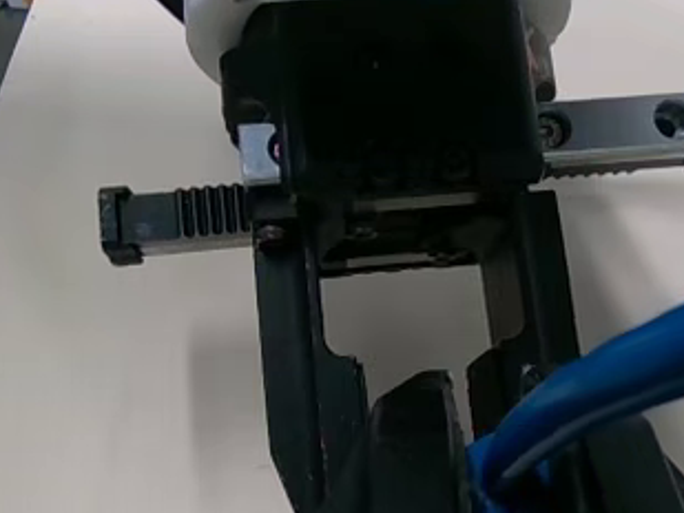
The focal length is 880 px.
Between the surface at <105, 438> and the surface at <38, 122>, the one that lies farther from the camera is the surface at <38, 122>.
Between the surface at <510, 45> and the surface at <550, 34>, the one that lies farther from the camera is the surface at <550, 34>.
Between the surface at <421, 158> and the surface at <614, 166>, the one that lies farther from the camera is the surface at <614, 166>.
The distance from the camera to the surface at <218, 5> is 5.2 inches.
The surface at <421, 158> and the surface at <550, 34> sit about 2.1 inches from each other.
